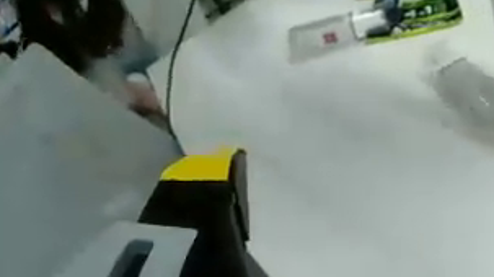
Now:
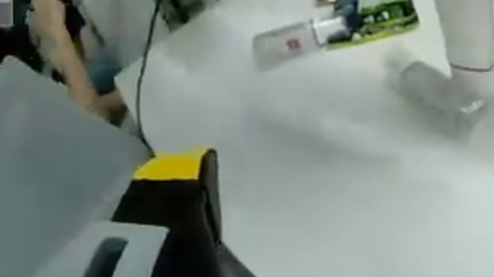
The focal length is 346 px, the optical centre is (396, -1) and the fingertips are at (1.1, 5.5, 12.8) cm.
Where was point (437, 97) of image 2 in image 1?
[477, 99]
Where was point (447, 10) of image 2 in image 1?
out of view
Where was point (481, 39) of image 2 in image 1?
out of view
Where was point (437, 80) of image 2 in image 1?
[479, 80]
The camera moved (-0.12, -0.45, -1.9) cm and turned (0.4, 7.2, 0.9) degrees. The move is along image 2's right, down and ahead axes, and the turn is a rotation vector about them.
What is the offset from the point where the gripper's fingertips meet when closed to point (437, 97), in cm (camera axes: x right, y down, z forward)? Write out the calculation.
Match in image 1: (477, 99)
Lens distortion: small
Without the rotation = (477, 99) rotated by (-0.4, -7.2, -0.9) degrees = (434, 99)
Disparity in x = 434 − 437 = -3 px, too small to triangulate
Estimated depth ≈ 27.3 cm
Right of the camera ≈ 3.4 cm
Down from the camera ≈ 8.0 cm
From the fingertips = (right, down, depth) − fingertips = (3.4, 8.0, 27.3) − (1.1, 5.5, 12.8) = (2.3, 2.5, 14.5) cm
Between the fingers? no
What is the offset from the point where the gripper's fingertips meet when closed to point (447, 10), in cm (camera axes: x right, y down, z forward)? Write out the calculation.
Match in image 1: out of view, so can't triangulate
Estimated depth ≈ 26.4 cm
Right of the camera = (x − centre x) × depth ÷ focal length = (447 − 396) × 26.4 ÷ 346 = 3.9 cm
Down from the camera = (y − centre y) × depth ÷ focal length = (10 − (-1)) × 26.4 ÷ 346 = 0.8 cm
From the fingertips = (right, down, depth) − fingertips = (3.9, 0.8, 26.4) − (1.1, 5.5, 12.8) = (2.8, -4.7, 13.6) cm
Between the fingers? no
